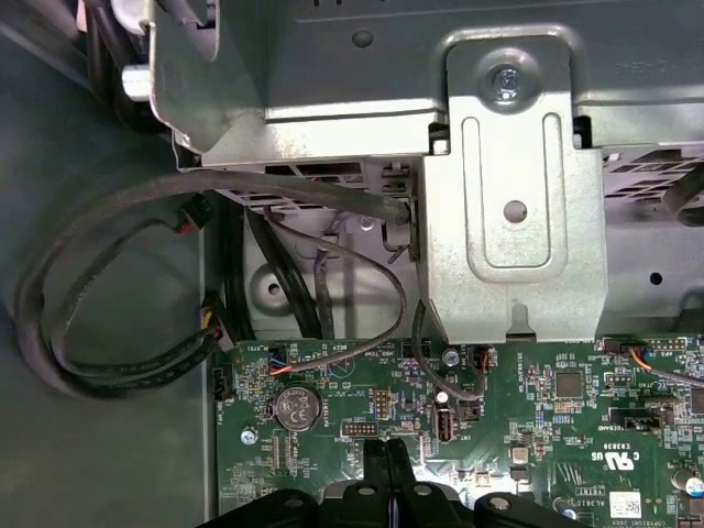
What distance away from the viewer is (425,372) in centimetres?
19.6

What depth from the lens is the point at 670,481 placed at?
0.622 ft

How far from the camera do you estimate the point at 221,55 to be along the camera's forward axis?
0.093m

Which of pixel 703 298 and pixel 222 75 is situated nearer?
pixel 222 75

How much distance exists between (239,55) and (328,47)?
0.032 meters

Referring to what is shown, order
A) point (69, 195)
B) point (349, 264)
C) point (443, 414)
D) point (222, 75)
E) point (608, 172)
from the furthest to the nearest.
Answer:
1. point (349, 264)
2. point (443, 414)
3. point (608, 172)
4. point (69, 195)
5. point (222, 75)

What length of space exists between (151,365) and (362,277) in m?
0.108

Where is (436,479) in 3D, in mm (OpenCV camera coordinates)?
(38, 94, 194)

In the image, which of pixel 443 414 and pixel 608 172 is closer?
pixel 608 172

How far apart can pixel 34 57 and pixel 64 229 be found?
47 mm

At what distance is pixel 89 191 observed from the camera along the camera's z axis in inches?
4.91

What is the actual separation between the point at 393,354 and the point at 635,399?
4.30 inches

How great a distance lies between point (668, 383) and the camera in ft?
0.627

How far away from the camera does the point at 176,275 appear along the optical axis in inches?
6.98

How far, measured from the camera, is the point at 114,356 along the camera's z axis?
0.438 ft

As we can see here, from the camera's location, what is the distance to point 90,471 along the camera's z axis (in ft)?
0.400

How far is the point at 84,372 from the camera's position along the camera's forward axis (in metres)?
0.113

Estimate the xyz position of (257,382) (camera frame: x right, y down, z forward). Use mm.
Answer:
(-44, 53, 205)

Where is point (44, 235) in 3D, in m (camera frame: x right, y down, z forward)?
(-0.076, -0.009, 0.108)

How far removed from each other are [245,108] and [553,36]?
0.086 metres

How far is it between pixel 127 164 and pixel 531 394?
0.616 feet

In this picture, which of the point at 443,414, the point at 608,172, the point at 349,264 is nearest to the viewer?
the point at 608,172

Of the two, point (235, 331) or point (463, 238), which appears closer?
point (463, 238)
